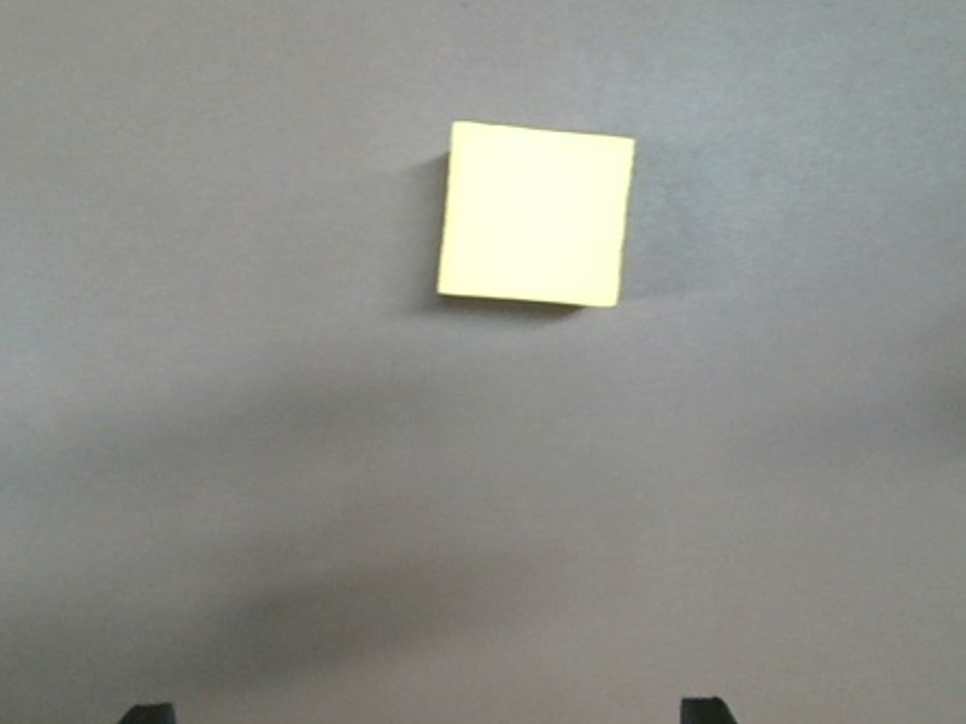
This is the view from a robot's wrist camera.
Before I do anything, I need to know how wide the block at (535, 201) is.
2.4 in.
